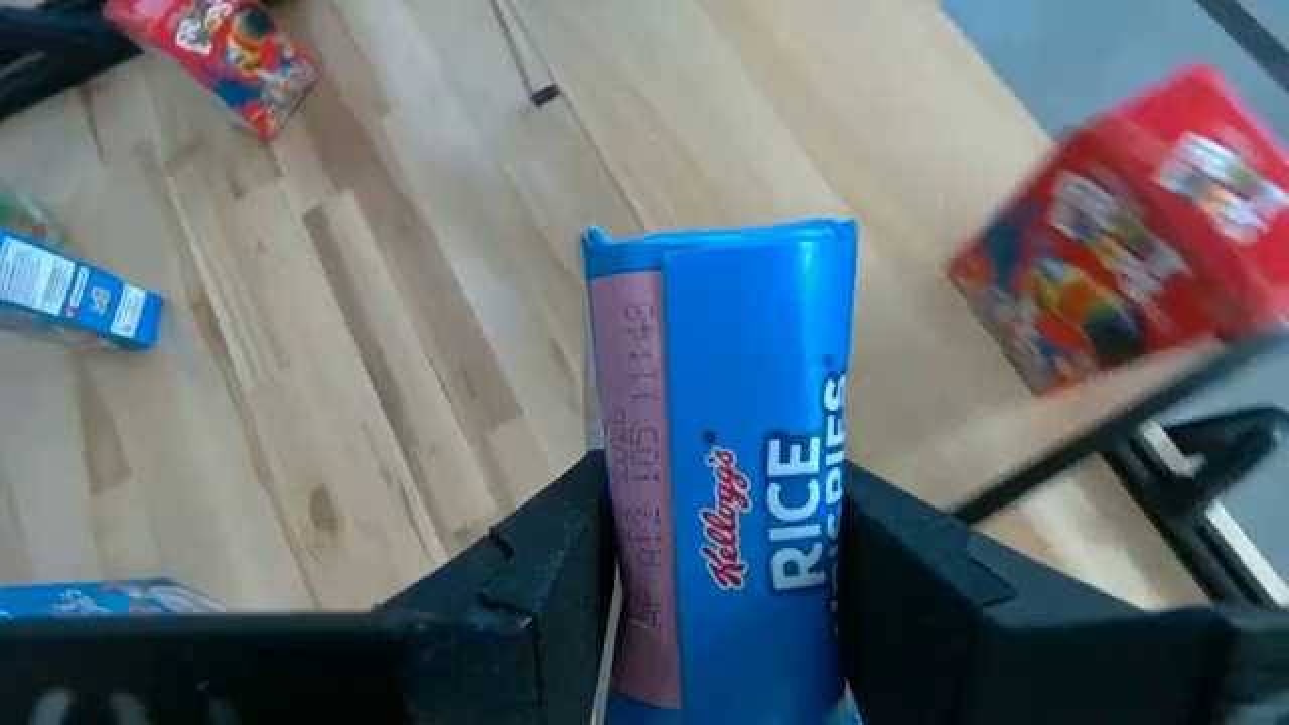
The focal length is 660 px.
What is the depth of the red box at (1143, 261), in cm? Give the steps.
Actual span ≈ 7.3 cm
Edge pixels: (1075, 131), (1186, 342)
Apparent span = √((1186 - 1075)² + (342 - 131)²) = 238 px
Distance = focal length · actual span / apparent span = 660 · 7.3 / 238 = 20.2 cm
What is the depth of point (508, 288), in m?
0.482
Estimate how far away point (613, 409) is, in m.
0.084
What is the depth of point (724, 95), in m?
0.340
